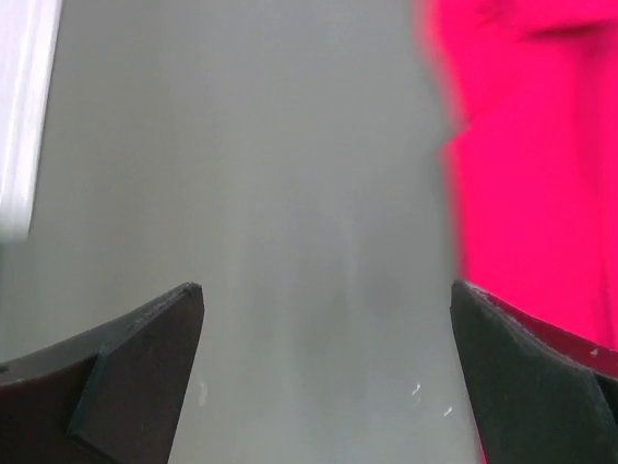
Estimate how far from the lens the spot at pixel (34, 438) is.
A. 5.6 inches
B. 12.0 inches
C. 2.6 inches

C. 2.6 inches

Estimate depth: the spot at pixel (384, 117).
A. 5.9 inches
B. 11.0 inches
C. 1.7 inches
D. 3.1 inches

B. 11.0 inches

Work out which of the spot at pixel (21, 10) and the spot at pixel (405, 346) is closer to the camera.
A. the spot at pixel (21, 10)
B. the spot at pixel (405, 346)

B. the spot at pixel (405, 346)

